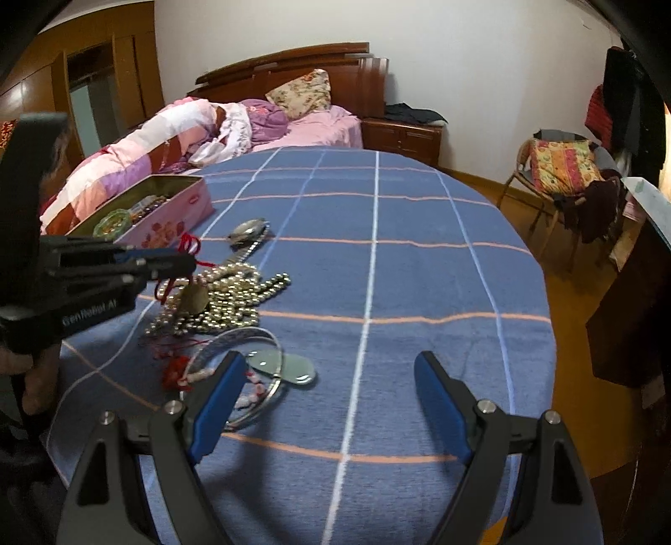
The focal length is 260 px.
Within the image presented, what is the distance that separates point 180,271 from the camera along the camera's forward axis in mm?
157

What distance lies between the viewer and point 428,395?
92 millimetres

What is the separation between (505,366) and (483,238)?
140 mm

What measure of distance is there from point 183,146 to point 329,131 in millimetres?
761

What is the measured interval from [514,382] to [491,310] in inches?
2.20

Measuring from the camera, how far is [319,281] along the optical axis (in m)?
0.196

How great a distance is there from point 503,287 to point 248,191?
319 millimetres

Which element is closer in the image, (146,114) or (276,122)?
(276,122)

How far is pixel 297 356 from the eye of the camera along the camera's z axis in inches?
5.78

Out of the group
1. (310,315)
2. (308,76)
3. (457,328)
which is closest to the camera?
(457,328)

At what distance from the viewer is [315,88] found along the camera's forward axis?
136.1 centimetres

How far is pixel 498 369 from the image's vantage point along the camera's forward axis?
0.121 meters

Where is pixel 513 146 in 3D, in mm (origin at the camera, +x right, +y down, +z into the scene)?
(1419, -1068, 1350)

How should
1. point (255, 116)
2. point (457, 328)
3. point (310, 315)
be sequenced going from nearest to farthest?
point (457, 328)
point (310, 315)
point (255, 116)

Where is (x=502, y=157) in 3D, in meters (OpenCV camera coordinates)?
(1.352, -0.999, 1.456)

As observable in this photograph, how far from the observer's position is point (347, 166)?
0.356m

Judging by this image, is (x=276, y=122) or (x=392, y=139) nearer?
(x=276, y=122)

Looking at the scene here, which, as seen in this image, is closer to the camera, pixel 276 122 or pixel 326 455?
pixel 326 455

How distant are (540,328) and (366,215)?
0.196 meters

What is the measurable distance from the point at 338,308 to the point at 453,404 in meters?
0.112

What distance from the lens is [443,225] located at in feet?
0.772

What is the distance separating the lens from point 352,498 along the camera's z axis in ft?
0.280

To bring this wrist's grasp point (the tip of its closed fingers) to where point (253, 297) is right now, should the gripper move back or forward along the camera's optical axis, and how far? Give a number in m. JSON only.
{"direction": "forward", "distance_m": 0.055}

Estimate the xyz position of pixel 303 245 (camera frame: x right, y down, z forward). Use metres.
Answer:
(-0.021, -0.038, 0.231)

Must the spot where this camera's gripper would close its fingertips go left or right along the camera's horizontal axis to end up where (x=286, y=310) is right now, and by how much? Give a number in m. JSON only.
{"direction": "left", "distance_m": 0.029}

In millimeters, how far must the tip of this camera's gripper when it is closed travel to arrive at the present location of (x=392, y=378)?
38

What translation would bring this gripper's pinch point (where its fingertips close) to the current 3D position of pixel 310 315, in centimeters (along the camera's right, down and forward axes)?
(-1.2, -1.7, 4.4)
